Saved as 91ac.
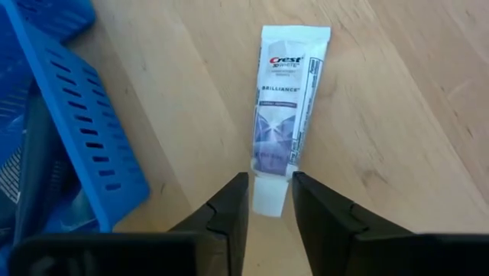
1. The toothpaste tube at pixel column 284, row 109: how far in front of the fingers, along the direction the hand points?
2.4 cm more.
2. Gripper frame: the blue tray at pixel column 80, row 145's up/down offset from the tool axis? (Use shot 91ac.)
The blue tray at pixel column 80, row 145 is 1.8 cm up.
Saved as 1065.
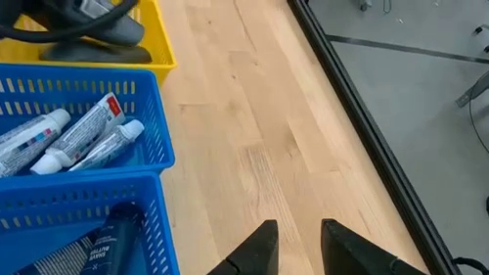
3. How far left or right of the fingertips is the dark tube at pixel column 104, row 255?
13.1 cm to the left.
